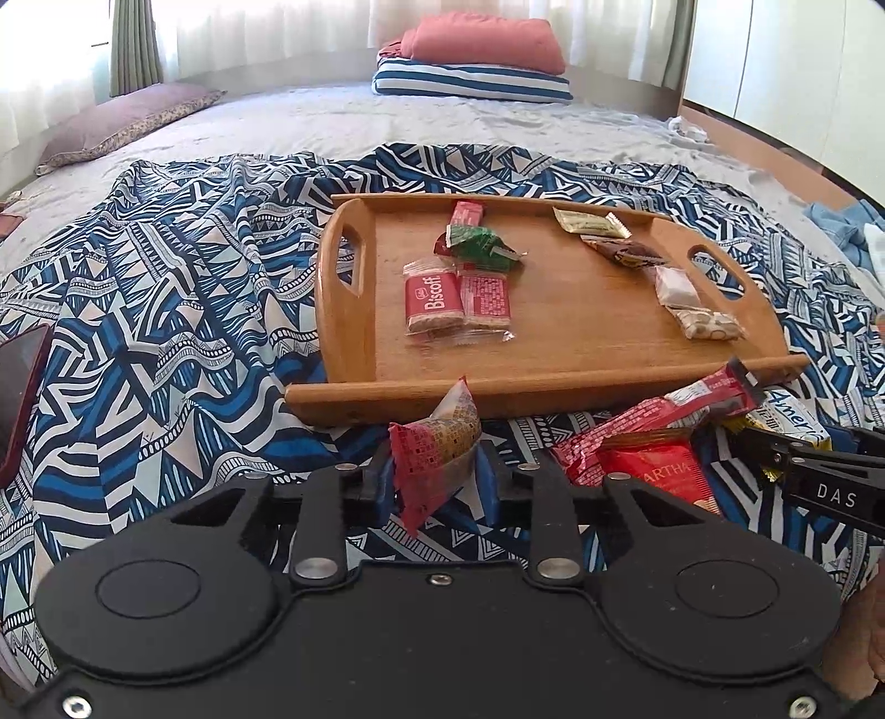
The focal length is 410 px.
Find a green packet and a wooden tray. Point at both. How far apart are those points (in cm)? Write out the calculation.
Green packet: pixel (477, 245), depth ≈ 29.0 cm
Wooden tray: pixel (597, 340), depth ≈ 25.8 cm
Difference in the image plane ≈ 10.3 cm
Depth difference = 29.0 − 25.8 = 3.2 cm
Straight-line distance = √(difference in the image plane² + depth difference²) = √(10.3² + 3.2²) = 10.8 cm
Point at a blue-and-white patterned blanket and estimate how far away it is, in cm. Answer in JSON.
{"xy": [182, 326], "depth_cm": 22.7}
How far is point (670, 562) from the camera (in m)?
0.056
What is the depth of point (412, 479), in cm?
13.4
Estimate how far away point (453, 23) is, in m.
1.046
